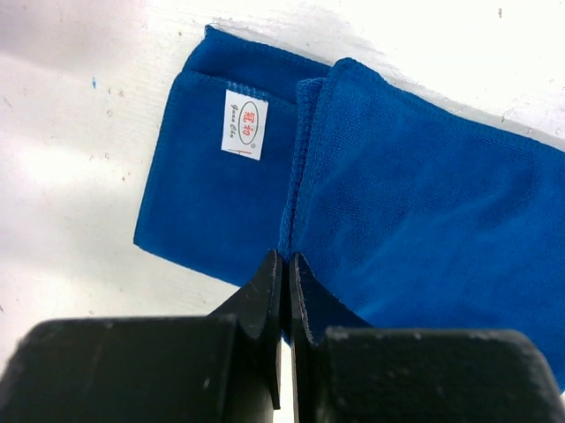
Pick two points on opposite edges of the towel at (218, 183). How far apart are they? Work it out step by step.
Real span ≈ 15.9 cm
Edge pixels: (193, 269), (260, 44)
Span in pixels = √((260 − 193)² + (269 − 44)²) = 235 px
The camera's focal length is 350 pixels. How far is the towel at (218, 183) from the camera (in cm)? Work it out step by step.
Depth = focal length × real span / span in pixels = 350 × 15.9 / 235 = 23.7 cm
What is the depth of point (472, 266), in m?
0.220
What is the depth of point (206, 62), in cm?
19.7
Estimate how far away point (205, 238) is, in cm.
24.4
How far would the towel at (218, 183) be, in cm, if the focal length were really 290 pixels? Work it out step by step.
Depth = focal length × real span / span in pixels = 290 × 15.9 / 235 = 19.6 cm
